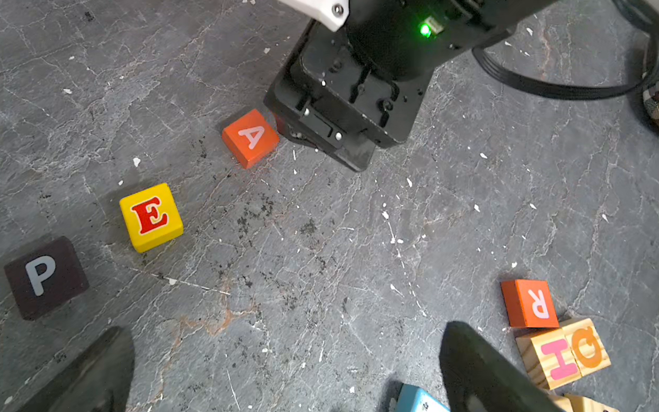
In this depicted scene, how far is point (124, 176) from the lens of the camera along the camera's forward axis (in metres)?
0.22

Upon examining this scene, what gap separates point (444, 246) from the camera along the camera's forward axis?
288mm

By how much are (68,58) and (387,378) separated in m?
0.30

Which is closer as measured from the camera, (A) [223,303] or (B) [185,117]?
(A) [223,303]

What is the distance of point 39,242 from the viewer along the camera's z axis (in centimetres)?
19.1

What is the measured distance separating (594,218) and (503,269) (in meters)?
0.12

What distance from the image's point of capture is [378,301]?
25.7 cm

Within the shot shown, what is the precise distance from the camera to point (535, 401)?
0.253ft

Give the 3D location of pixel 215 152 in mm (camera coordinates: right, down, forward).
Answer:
(-83, -36, 244)

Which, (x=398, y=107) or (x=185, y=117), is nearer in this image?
(x=398, y=107)

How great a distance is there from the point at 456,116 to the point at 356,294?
185 millimetres

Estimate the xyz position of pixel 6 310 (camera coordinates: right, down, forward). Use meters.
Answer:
(-0.174, 0.053, 0.180)

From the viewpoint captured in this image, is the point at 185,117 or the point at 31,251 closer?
the point at 31,251

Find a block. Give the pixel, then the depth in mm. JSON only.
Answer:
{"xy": [250, 138], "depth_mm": 245}

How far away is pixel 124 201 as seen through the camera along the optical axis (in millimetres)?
197

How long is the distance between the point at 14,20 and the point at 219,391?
0.28 meters

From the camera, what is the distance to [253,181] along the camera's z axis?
0.25 metres

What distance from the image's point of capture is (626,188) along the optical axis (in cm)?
38.0
